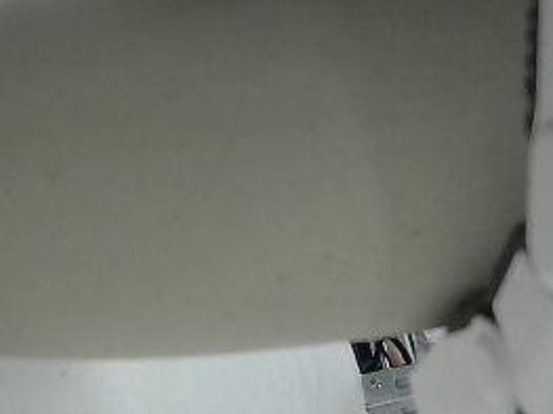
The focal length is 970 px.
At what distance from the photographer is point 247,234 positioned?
0.114 meters

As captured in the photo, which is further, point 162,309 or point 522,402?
point 162,309

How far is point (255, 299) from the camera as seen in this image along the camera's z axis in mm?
119

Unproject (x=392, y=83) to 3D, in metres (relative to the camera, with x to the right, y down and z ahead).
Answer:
(0.013, -0.014, 0.106)

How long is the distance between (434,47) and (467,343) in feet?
0.108

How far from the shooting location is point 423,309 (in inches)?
4.60

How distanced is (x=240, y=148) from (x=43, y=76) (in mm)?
31

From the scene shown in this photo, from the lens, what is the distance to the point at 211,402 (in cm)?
32.4

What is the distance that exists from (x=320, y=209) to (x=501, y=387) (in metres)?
0.027

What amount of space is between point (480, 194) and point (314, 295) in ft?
0.076

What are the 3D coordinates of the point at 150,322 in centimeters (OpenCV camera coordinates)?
(-1.6, 1.4, 12.6)

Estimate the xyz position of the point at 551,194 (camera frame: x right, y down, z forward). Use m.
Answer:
(0.025, -0.001, 0.087)

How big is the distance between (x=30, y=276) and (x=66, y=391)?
90mm

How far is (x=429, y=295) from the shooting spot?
115mm

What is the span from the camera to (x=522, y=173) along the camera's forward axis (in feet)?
0.348

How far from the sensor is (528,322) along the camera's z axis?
0.098m

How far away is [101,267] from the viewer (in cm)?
12.4

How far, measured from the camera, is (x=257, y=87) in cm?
11.1
